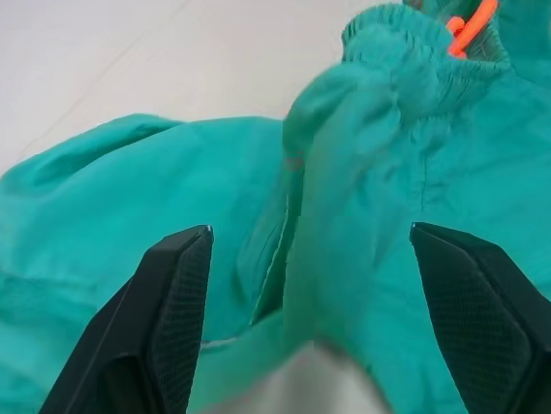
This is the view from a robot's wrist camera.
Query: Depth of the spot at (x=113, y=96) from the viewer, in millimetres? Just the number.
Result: 309
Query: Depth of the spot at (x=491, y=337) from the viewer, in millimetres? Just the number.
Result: 67
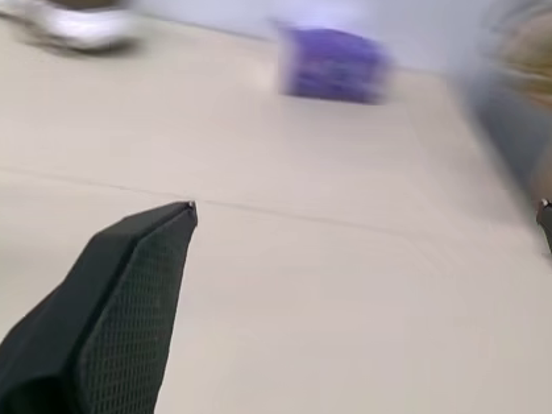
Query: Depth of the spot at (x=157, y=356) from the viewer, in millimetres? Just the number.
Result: 85
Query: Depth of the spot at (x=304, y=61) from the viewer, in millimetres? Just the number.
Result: 590
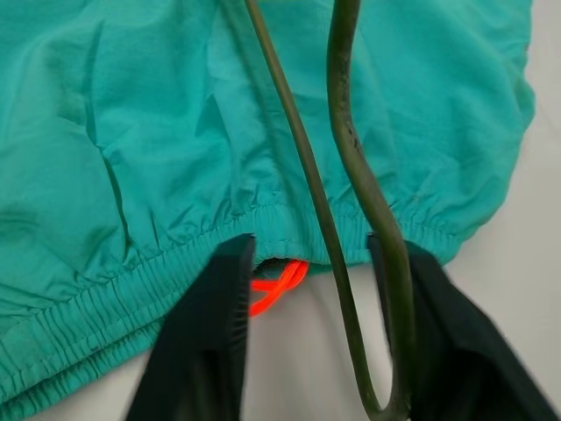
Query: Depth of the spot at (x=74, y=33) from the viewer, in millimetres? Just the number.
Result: 148
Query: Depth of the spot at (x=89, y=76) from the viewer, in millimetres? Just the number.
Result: 147
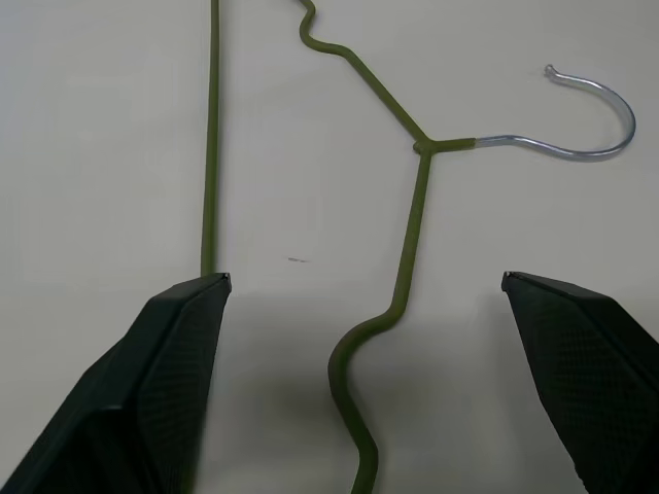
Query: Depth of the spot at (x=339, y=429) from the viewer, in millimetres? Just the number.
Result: 99
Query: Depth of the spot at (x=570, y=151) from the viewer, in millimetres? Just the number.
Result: 159
